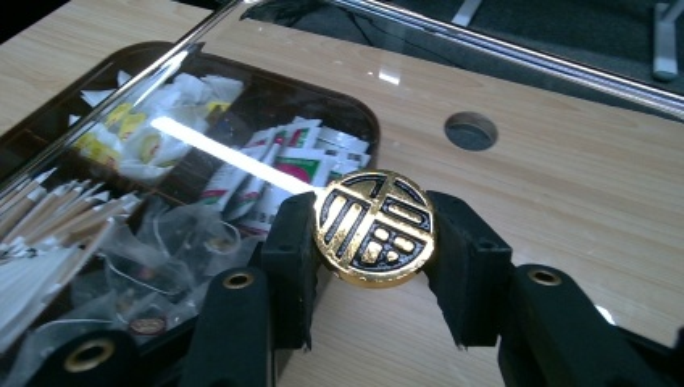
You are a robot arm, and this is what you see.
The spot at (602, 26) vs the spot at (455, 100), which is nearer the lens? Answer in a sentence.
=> The spot at (455, 100) sits closer.
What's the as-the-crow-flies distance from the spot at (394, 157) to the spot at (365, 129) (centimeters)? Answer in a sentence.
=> The distance is about 5.9 cm.
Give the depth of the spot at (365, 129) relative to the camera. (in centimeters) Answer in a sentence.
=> Its depth is about 26.5 cm.
